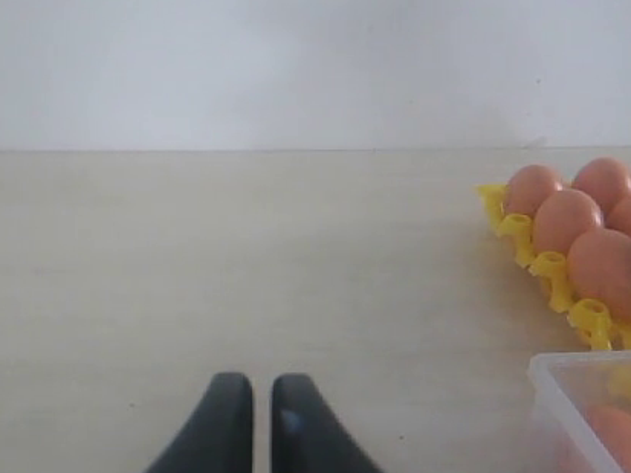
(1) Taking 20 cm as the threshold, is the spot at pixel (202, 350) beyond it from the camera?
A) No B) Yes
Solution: B) Yes
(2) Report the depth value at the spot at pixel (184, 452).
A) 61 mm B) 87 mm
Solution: B) 87 mm
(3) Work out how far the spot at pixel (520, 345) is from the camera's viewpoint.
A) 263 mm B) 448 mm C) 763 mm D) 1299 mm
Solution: B) 448 mm
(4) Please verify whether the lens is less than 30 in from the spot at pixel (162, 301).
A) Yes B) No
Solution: A) Yes
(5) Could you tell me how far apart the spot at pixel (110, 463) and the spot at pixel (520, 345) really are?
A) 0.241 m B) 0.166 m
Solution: A) 0.241 m
